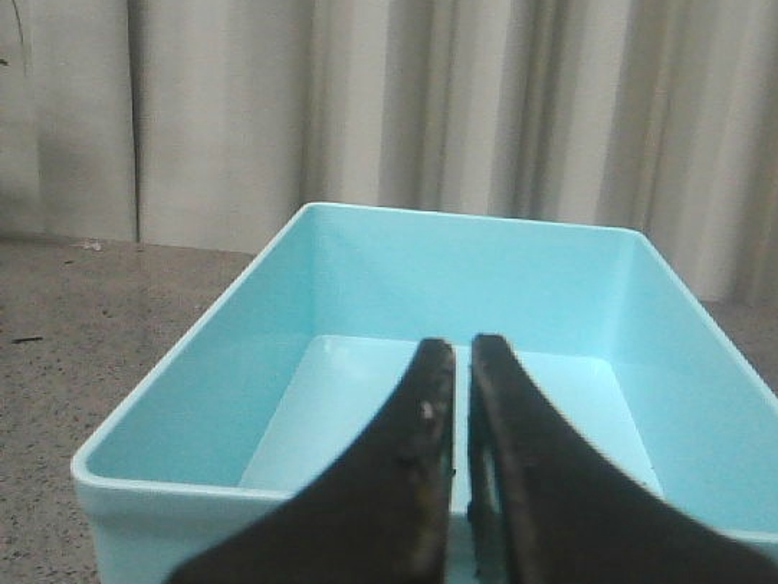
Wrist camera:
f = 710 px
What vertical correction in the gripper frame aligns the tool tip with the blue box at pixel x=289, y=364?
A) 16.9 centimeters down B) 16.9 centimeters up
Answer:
A
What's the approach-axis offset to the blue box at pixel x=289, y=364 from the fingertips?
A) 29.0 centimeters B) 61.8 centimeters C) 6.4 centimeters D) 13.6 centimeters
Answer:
A
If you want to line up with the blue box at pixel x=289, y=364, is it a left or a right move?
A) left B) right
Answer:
A
